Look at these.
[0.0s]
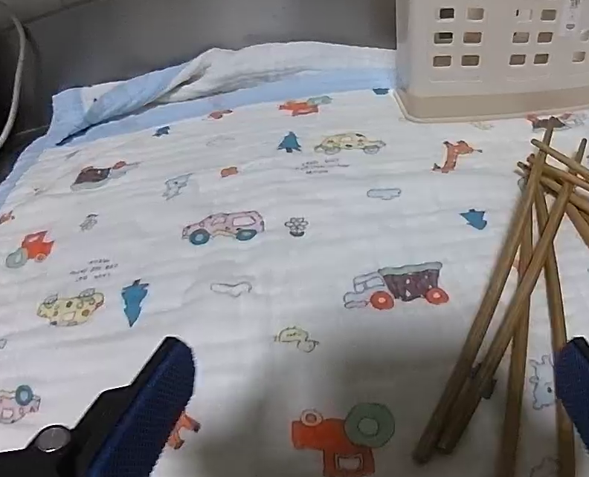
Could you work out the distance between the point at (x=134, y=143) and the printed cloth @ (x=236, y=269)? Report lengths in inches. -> 7.4 inches
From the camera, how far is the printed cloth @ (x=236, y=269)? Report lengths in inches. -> 10.2 inches
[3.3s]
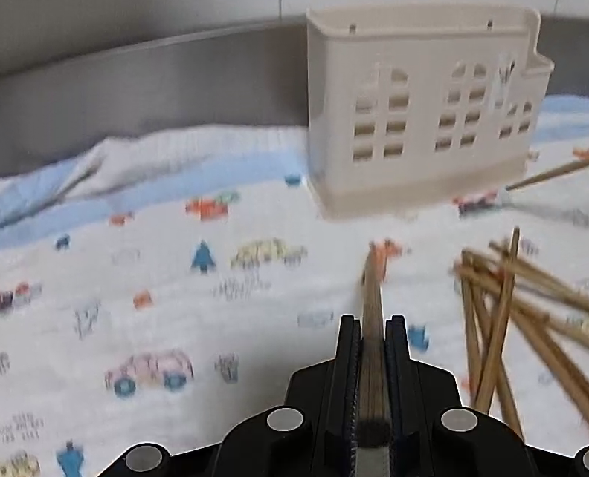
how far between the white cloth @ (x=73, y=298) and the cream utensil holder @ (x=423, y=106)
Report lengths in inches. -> 10.7 inches
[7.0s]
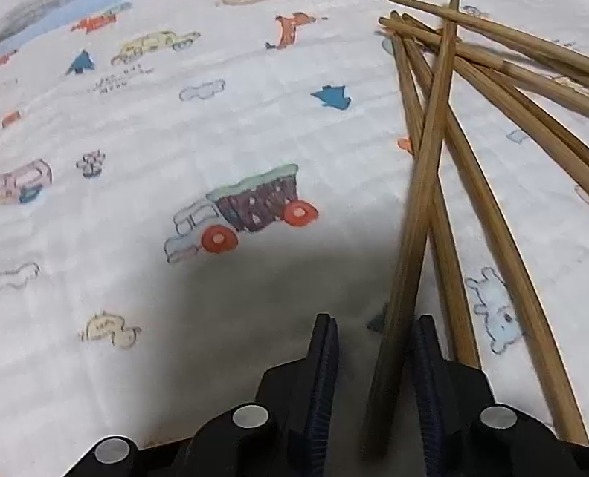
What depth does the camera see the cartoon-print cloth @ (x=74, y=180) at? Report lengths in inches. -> 6.9 inches
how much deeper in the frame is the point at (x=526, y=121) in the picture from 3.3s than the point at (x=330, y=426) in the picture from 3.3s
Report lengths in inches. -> 9.8 inches
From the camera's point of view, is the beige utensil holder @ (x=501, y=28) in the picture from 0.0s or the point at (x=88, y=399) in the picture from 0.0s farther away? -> The beige utensil holder @ (x=501, y=28) in the picture from 0.0s
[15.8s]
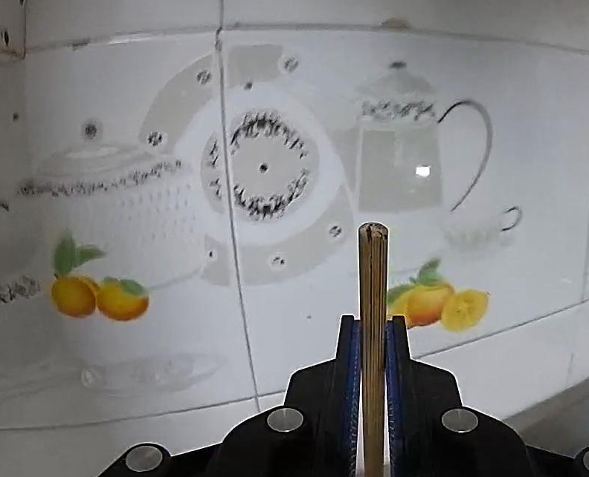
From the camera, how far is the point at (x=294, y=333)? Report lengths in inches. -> 12.5 inches
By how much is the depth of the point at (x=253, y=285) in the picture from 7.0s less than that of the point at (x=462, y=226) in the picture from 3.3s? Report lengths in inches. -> 7.2 inches
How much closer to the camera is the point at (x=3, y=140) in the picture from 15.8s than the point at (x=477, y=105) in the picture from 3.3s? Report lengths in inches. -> 2.5 inches
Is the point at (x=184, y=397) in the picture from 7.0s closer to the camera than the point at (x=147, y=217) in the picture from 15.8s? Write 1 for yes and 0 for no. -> 1
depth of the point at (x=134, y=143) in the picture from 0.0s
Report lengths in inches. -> 14.9 inches
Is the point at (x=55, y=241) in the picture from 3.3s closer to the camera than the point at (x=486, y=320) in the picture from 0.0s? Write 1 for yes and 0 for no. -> 0
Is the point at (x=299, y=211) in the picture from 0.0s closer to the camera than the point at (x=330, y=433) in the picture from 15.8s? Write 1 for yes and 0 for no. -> 0
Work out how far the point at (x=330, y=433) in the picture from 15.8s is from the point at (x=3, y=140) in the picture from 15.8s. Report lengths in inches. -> 10.2 inches
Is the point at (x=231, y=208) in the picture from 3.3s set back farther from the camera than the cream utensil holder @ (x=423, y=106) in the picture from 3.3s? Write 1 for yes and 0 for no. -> 1
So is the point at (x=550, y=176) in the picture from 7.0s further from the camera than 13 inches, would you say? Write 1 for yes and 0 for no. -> 0
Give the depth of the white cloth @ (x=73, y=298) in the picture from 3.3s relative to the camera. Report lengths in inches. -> 11.3 inches
